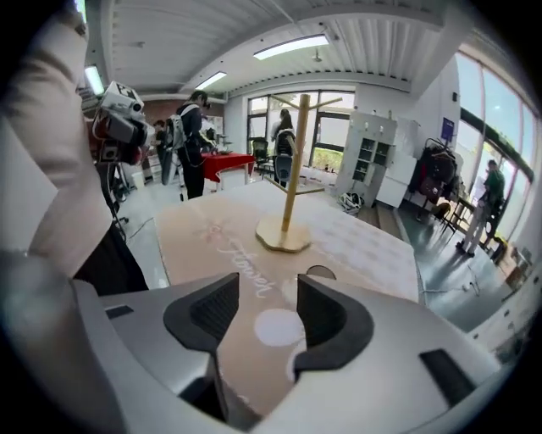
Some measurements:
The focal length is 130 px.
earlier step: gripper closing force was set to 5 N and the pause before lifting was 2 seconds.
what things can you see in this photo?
there's a wooden stand on a table, gripper jaws, a few people, a red-covered table, a clothes rack, cabinets, ceiling lights and big windows.
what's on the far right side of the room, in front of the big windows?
there's a person standing there near a table.
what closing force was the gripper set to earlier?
the gripper closing force was set to 5 N.
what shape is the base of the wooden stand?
it's a flat polygon with several straight sides, something like an octagon.
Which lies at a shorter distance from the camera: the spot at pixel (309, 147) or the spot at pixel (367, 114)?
The spot at pixel (367, 114).
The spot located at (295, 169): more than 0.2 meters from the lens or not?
yes
